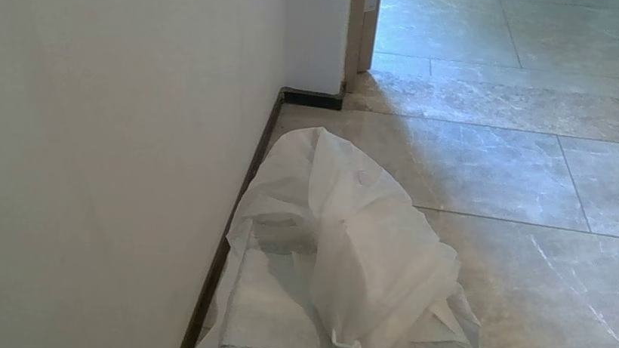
Point (58, 230) and point (260, 92): how much farther off is the second one? (in centimeters)
=> Point (260, 92) is farther by 76.0 centimeters.
Which is closer: point (469, 78), point (83, 10)?
=> Point (83, 10), I think.
Along the viewing direction, how far away is point (537, 214)? (in centimeters)
=> Looks like 116.8 centimeters.
Can you tell how far point (61, 70) is from the camera? (in centimeters)
=> Approximately 38.8 centimeters.
Depth of point (547, 51) from the viewer? (in centimeters)
=> 178.8 centimeters.
